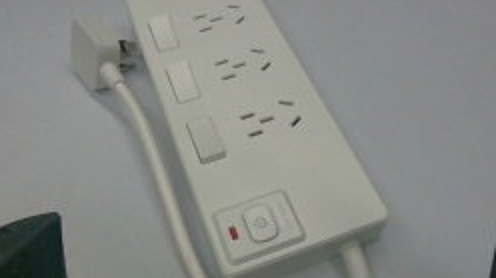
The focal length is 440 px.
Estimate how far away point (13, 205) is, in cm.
25.2
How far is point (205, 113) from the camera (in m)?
0.244
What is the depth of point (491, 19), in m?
0.301
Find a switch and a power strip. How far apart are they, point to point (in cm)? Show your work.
Switch: at (211, 151), depth ≈ 22.9 cm
Power strip: at (287, 201), depth ≈ 21.4 cm
Difference across the image ≈ 4.6 cm
Depth difference = 22.9 − 21.4 = 1.5 cm
Straight-line distance = √(difference across the image² + depth difference²) = √(4.6² + 1.5²) = 4.8 cm
